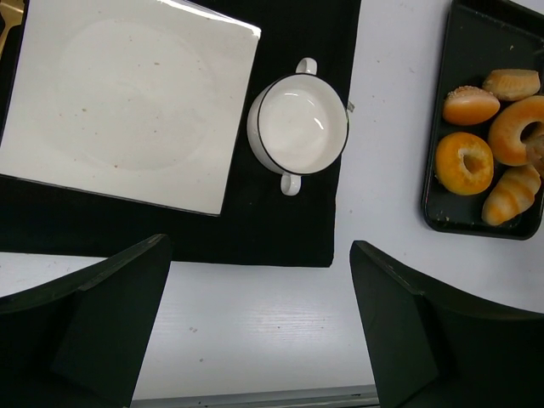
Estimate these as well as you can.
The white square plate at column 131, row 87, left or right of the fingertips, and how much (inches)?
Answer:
left 5.5 inches
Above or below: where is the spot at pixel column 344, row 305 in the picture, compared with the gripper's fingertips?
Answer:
below
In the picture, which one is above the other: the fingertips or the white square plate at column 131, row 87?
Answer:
the white square plate at column 131, row 87
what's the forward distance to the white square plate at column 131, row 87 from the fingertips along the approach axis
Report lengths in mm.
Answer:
224 millimetres
